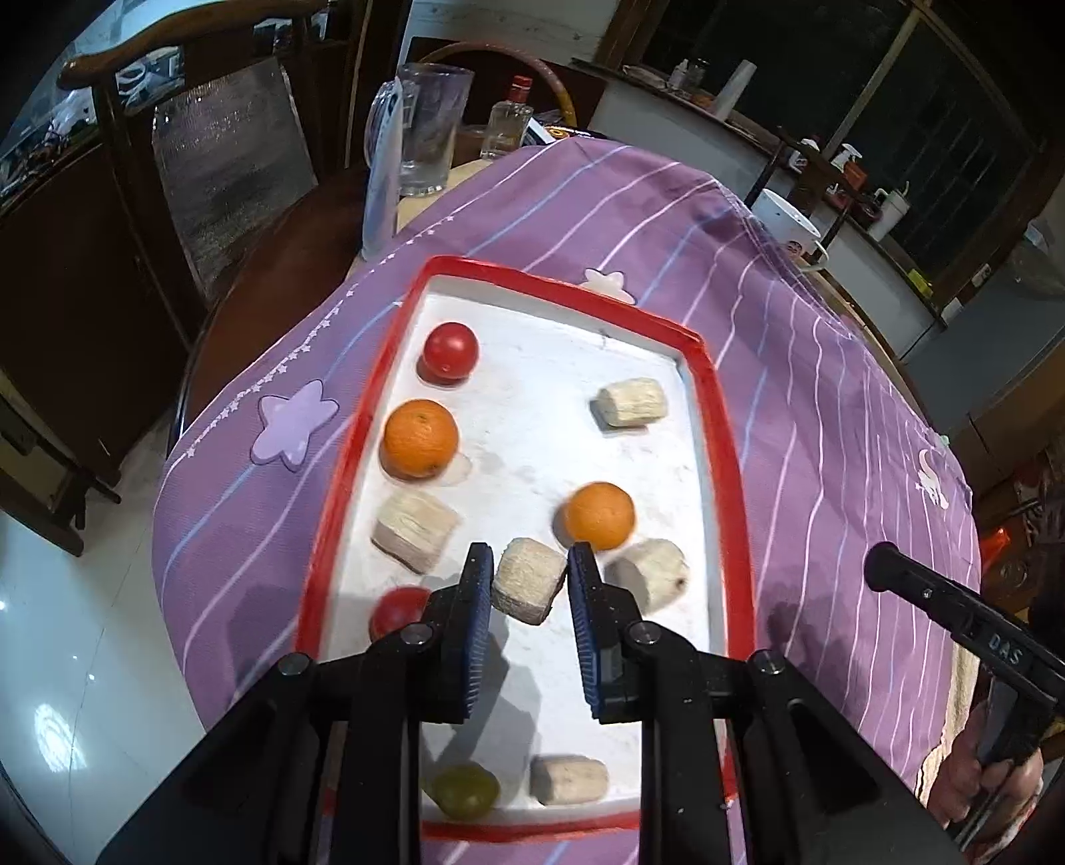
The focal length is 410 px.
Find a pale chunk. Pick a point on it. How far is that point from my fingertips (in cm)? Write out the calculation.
Where the fingertips would meet: pixel (530, 555), depth ≈ 13.1 cm
Pale chunk: pixel (528, 579), depth ≈ 10.6 cm
Ahead = object depth - fingertip depth = 10.6 - 13.1 = -2.5 cm
Right of the fingertips ≈ 0.0 cm
Down from the fingertips ≈ 0.0 cm
Distance = √(ahead² + right² + down²) = √((-2.5)² + 0.0² + 0.0²) = 2.5 cm
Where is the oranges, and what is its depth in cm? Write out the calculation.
Pixel: (419, 438)
Edge pixels: (419, 399), (419, 480)
Apparent span = 480 - 399 = 81 px
Real span ≈ 3.7 cm
Depth = focal length × real span / apparent span = 410 × 3.7 / 81 = 18.7 cm
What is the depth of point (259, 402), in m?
0.21
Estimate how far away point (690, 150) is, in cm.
111.5
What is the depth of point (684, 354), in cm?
28.4
